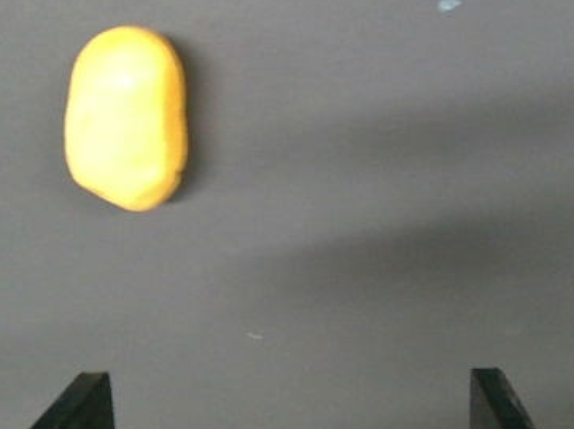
Operator: The potato width?
Robot: It measures about 6.0 centimeters.
Operator: Need to know how long the potato is before moving on.
Robot: I make the potato about 9.5 centimeters.
